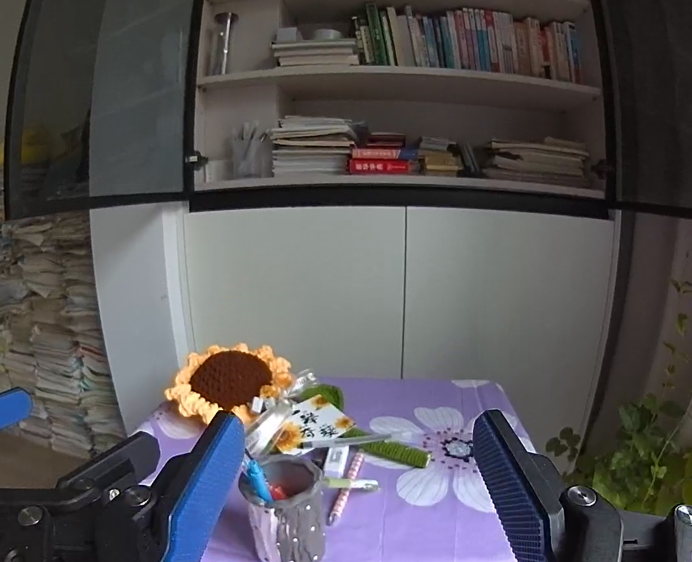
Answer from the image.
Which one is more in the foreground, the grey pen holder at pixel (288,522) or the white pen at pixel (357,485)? grey pen holder
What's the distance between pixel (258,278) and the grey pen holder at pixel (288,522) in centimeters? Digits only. 67.9
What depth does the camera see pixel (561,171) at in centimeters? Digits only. 91.5
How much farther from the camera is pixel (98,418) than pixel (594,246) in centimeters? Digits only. 23.5
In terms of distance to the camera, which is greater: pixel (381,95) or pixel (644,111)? pixel (381,95)
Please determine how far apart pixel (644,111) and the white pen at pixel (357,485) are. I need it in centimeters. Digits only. 94.2
